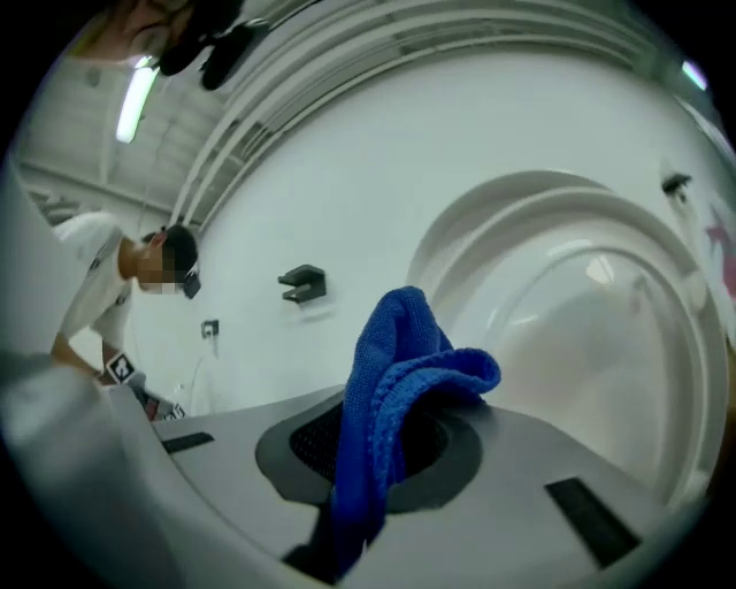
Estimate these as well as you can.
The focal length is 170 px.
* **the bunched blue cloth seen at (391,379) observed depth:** 77 mm
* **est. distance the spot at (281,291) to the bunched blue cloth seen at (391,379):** 863 mm
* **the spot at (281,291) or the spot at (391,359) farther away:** The spot at (281,291)
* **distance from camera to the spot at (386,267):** 565 mm
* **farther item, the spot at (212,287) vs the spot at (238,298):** The spot at (212,287)
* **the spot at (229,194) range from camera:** 1587 mm
